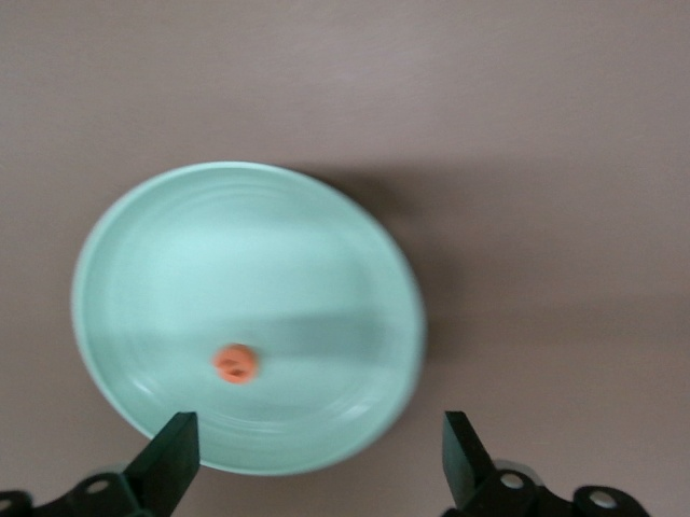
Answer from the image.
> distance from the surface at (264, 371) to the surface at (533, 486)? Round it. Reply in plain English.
My estimate is 8in.
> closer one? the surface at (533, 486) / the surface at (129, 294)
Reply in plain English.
The surface at (533, 486) is closer.
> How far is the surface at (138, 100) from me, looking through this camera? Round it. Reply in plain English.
9in.
